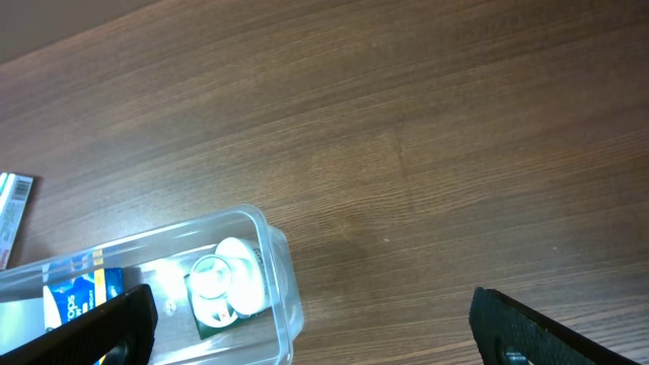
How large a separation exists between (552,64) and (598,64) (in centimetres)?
4.2

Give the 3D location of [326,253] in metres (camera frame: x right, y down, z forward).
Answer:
(0.005, 0.075, 0.339)

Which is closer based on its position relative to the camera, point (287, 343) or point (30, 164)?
point (287, 343)

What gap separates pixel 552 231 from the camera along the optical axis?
0.997ft

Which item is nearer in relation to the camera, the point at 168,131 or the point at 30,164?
the point at 168,131

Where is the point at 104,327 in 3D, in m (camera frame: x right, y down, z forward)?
(-0.048, 0.032, 0.072)

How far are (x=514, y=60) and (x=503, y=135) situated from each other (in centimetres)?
8.5

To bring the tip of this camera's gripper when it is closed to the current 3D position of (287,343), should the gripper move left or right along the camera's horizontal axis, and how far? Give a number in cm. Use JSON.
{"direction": "left", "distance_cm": 2.5}

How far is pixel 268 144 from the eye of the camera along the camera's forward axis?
0.378m

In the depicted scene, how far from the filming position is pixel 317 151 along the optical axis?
365mm

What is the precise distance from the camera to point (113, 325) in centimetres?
7.5

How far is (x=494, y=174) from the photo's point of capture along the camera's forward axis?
1.064 feet

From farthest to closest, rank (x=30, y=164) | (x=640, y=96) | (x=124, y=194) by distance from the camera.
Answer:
1. (x=30, y=164)
2. (x=124, y=194)
3. (x=640, y=96)

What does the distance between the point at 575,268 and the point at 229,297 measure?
30.2 cm

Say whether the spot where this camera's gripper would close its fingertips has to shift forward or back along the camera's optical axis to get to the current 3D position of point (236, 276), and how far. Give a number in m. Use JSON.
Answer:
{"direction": "forward", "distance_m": 0.137}

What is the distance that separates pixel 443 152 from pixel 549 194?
104mm

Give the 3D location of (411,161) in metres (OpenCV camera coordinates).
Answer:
(0.093, -0.020, 0.343)

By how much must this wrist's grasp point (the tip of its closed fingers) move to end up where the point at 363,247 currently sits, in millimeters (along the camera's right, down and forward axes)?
(43, 33, 238)

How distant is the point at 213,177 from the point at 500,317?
348mm

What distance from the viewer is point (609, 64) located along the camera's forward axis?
12.85 inches

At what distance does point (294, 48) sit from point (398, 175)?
201 millimetres

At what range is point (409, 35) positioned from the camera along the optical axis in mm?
374

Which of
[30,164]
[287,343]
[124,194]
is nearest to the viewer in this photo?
[287,343]

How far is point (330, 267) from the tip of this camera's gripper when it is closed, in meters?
0.247

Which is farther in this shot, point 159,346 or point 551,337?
point 159,346

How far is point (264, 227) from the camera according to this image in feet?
0.851

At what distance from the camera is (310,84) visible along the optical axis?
1.261 ft
